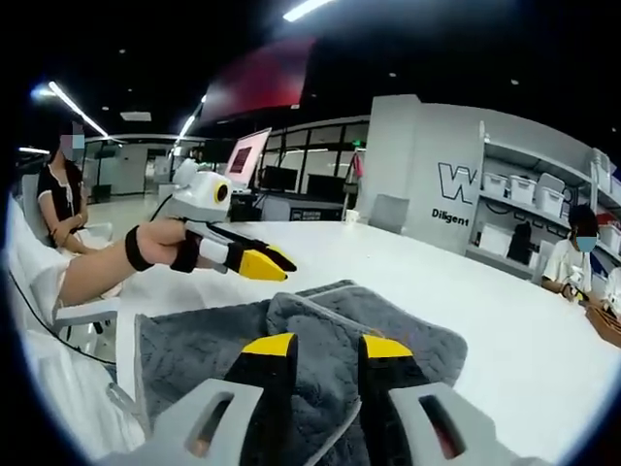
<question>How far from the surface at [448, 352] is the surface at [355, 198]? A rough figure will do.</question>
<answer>Approx. 288 cm</answer>
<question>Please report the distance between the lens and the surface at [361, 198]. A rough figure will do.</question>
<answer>Approx. 286 cm</answer>
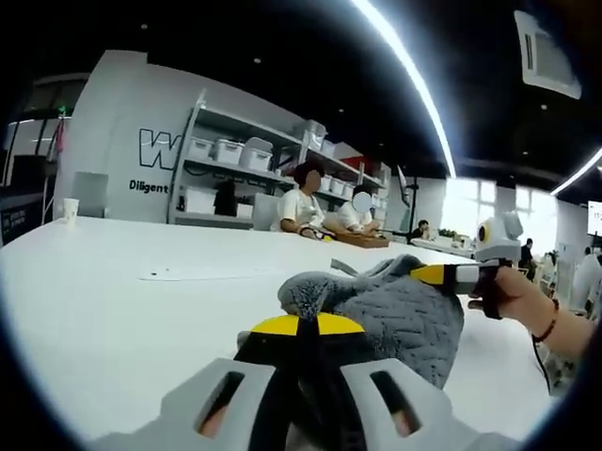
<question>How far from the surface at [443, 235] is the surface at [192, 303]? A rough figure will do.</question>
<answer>Approx. 407 cm</answer>
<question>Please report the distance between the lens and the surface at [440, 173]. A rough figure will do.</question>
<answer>Approx. 464 cm</answer>
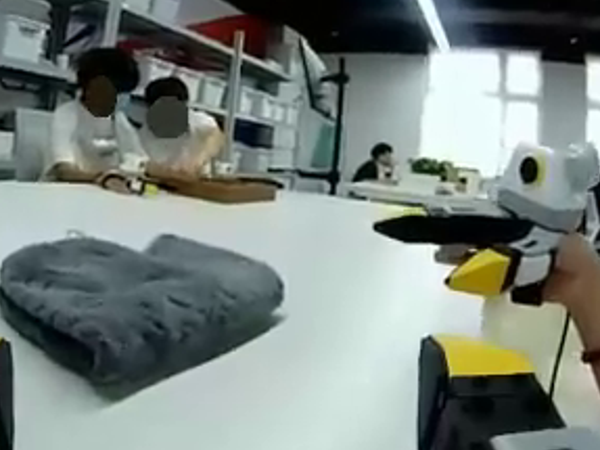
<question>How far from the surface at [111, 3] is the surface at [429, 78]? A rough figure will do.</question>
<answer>Approx. 453 cm</answer>
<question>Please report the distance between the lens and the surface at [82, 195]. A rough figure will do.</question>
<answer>Approx. 106 cm</answer>
